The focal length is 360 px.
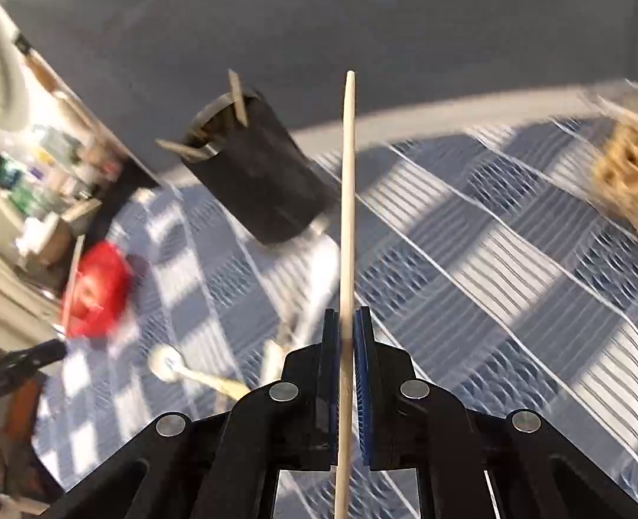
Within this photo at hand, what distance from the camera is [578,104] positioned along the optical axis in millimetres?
312

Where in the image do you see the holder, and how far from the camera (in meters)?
[258,186], 0.341 meters

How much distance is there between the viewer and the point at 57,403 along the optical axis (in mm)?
498

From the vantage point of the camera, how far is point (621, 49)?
0.807ft

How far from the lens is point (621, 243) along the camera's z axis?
0.23 meters

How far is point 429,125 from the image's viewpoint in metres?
0.42

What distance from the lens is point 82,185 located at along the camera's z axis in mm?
740

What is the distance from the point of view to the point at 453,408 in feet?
0.24

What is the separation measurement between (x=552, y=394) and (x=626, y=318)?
0.276 feet

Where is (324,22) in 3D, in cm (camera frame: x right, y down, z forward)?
(0.3, -27.4, 35.7)

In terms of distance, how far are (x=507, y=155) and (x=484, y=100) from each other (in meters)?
0.10

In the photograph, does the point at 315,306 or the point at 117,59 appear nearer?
the point at 315,306

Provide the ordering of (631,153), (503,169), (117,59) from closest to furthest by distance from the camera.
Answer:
(631,153), (503,169), (117,59)

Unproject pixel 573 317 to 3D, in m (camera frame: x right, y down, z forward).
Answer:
(0.195, 0.049, 0.228)

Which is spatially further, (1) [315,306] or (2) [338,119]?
(2) [338,119]

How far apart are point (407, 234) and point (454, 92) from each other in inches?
8.01

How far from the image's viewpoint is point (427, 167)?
1.251 feet

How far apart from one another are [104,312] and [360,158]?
432 millimetres
